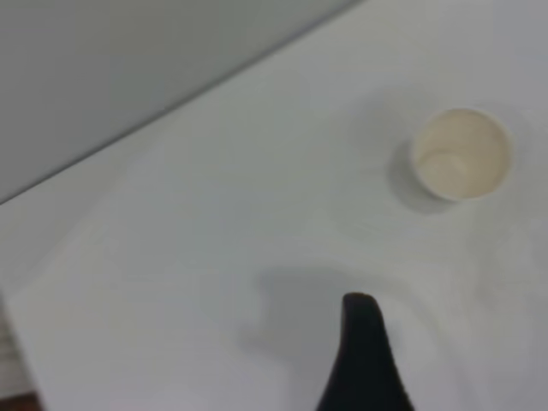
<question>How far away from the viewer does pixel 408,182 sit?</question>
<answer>That's 23.6 inches.</answer>
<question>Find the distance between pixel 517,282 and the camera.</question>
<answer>That's 22.4 inches.</answer>
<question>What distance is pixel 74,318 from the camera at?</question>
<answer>Estimated at 25.2 inches.</answer>
